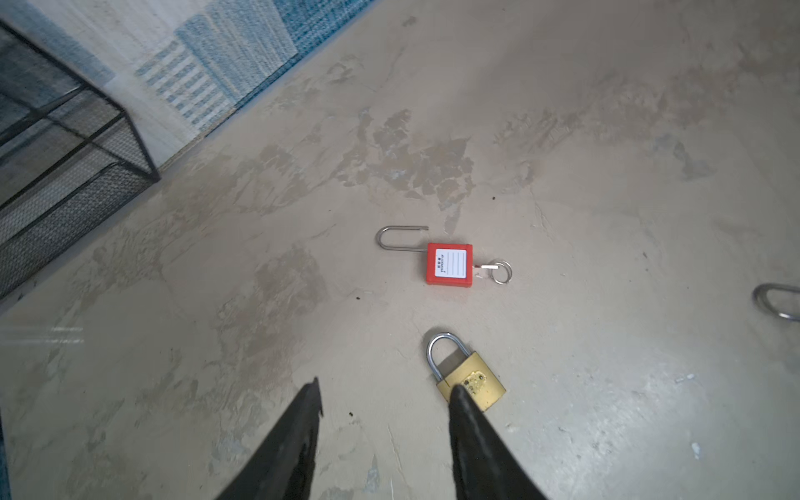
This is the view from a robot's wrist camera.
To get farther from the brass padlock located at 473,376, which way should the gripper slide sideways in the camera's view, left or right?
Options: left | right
left
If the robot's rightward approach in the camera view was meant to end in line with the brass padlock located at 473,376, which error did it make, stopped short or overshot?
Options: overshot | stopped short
stopped short
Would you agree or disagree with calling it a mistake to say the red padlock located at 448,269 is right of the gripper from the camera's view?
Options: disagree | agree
disagree
